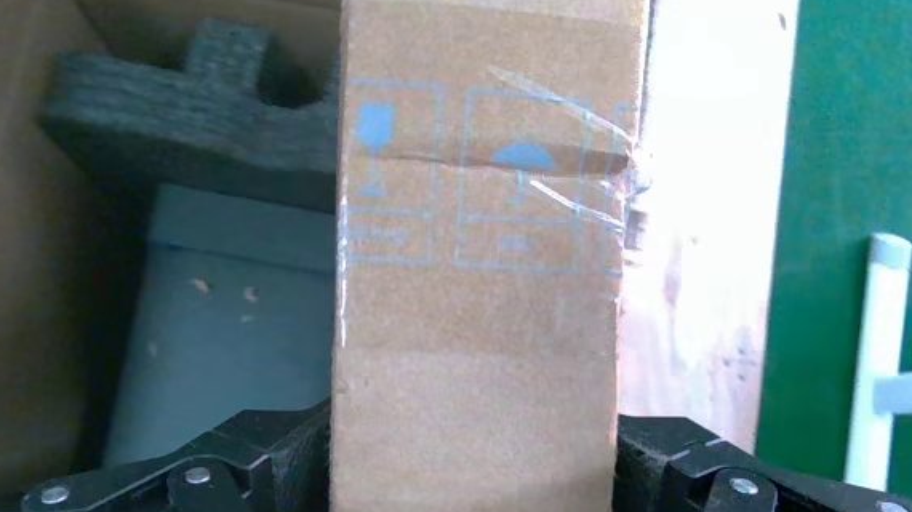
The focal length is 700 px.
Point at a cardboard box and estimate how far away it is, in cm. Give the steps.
Location: (490, 53)
Edge pixels: (338, 323), (615, 330)
Apparent size = √((615 − 338)² + (330 − 323)²) = 277 px
Actual size ≈ 4.7 cm
Depth = focal length × actual size ÷ apparent size = 700 × 4.7 ÷ 277 = 11.9 cm
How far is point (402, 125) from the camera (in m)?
0.117
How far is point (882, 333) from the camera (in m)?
1.181
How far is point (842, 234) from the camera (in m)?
1.187
